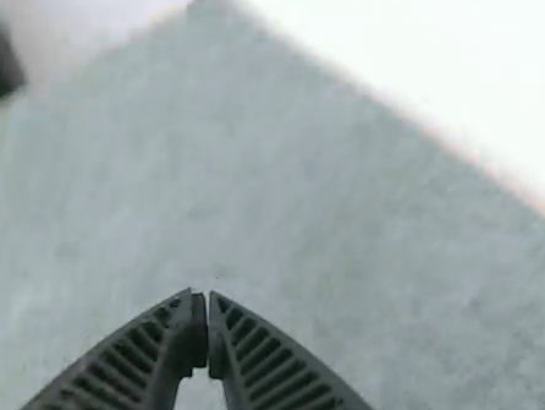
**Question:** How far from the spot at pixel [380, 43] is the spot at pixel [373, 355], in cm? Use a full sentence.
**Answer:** The real-world distance between the spot at pixel [373, 355] and the spot at pixel [380, 43] is approximately 21.7 centimeters.

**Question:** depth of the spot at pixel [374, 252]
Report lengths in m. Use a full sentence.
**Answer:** From where the picture was taken, the spot at pixel [374, 252] is about 0.324 meters away.

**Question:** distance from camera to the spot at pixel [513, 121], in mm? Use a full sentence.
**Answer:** Relative to the camera, the spot at pixel [513, 121] sits at a depth of 354 millimeters.

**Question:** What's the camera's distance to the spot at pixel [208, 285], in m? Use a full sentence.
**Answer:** From the viewpoint of this photo, the spot at pixel [208, 285] is 0.312 meters away.

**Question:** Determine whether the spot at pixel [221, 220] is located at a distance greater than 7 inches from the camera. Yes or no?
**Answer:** yes

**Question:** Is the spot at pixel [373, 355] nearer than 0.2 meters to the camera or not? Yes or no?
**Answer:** no

